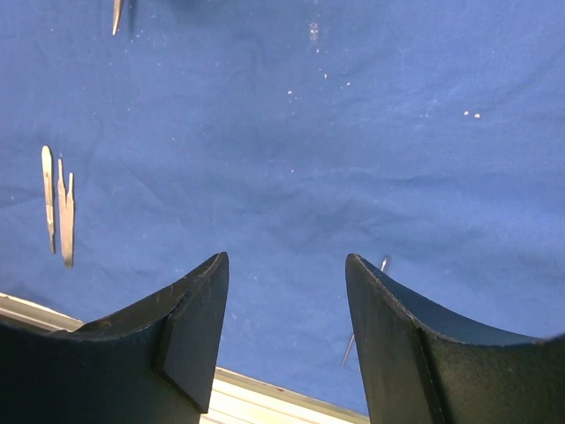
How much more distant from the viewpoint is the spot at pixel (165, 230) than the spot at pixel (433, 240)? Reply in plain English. Around 76 mm, I think.
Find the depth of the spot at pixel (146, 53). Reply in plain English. About 328 mm.
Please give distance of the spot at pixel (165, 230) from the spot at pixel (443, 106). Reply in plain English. ~291 mm
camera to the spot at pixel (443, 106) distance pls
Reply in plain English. Looks like 270 mm.
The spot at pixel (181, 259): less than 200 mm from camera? No
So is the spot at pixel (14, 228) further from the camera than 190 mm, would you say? Yes
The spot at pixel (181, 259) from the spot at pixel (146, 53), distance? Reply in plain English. Just about 208 mm.
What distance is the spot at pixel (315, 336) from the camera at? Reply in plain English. 358 mm or so.
